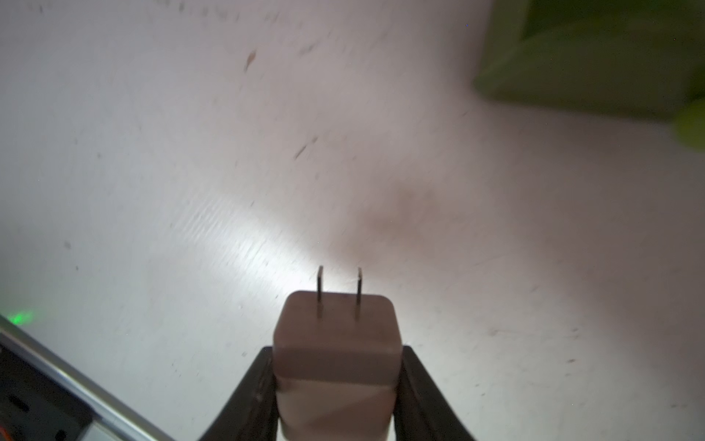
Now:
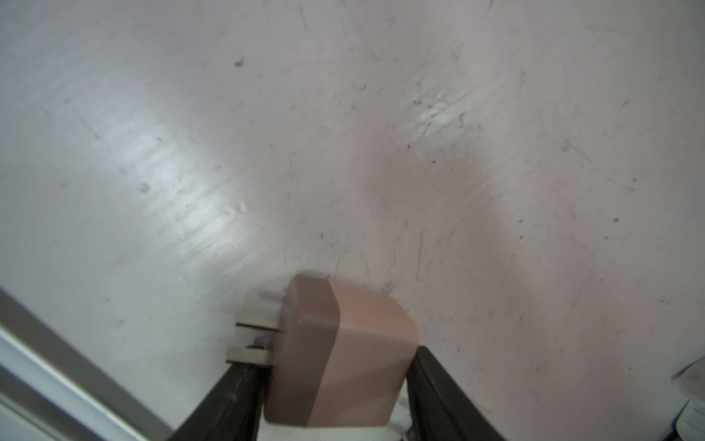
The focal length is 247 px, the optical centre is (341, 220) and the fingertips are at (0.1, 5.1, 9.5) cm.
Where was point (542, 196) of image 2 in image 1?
[488, 366]
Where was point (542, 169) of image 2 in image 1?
[480, 351]
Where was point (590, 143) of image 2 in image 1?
[515, 323]
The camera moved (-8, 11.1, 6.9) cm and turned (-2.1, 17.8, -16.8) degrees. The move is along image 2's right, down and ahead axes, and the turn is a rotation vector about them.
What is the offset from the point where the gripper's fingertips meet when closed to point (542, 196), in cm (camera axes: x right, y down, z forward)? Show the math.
In image 1: (488, 366)
Lens distortion: small
Without the rotation = (488, 366) rotated by (2.1, -17.8, 16.8) degrees = (357, 362)
Shift in x = 357 - 542 = -185 px
Pixels from centre = 357 - 341 = 16 px
Depth = (focal length × move right - pixels from centre × move ahead) / shift = (247 × (-8) - 16 × 6.9) / (-185) = (-1976 - 110.4) / (-185) = -2086.4 / (-185) = 11.3 cm
Right of the camera = (x - centre x) × depth / focal length = (542 - 341) × 11.3 / 247 = 9.2 cm
Down from the camera = (y - centre y) × depth / focal length = (196 - 220) × 11.3 / 247 = -1.1 cm
Offset = (right, down, depth) - fingertips = (9.2, -1.1, 11.3) - (0.1, 5.1, 9.5) = (9.1, -6.2, 1.8) cm
If I closed now, would that point be between the fingertips? no
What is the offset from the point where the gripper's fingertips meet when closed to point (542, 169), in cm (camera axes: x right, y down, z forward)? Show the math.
In image 1: (480, 351)
Lens distortion: small
Without the rotation = (480, 351) rotated by (2.1, -17.8, 16.8) degrees = (355, 349)
Shift in x = 355 - 542 = -187 px
Pixels from centre = 355 - 341 = 14 px
Depth = (focal length × move right - pixels from centre × move ahead) / shift = (247 × (-8) - 14 × 6.9) / (-187) = (-1976 - 96.6) / (-187) = -2072.6 / (-187) = 11.1 cm
Right of the camera ≈ 9.1 cm
Down from the camera ≈ -2.1 cm
Offset = (right, down, depth) - fingertips = (9.1, -2.1, 11.1) - (0.1, 5.1, 9.5) = (9.0, -7.2, 1.6) cm
If I closed now, would that point be between the fingertips? no
